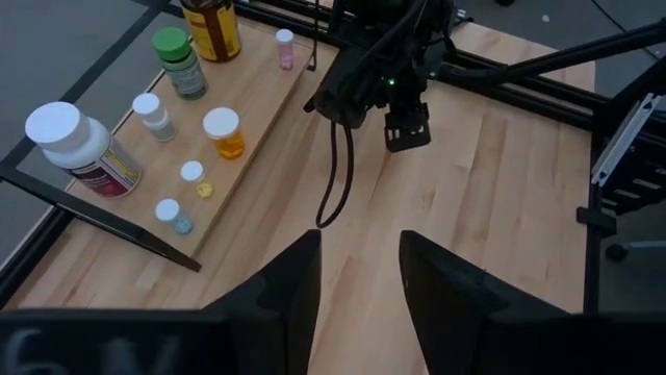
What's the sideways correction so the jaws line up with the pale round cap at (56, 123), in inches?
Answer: left: 12in
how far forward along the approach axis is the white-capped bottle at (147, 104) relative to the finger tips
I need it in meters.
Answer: 0.35m
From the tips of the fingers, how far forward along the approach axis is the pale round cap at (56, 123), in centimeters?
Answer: 25cm
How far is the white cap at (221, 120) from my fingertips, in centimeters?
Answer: 37cm
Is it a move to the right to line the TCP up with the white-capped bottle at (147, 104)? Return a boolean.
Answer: false
